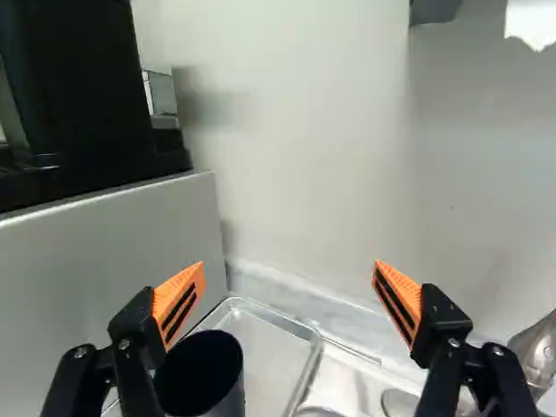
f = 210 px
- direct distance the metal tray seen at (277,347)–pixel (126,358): 38 cm
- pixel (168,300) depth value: 13 cm
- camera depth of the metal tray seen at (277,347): 41 cm
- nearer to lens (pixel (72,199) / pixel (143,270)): pixel (72,199)
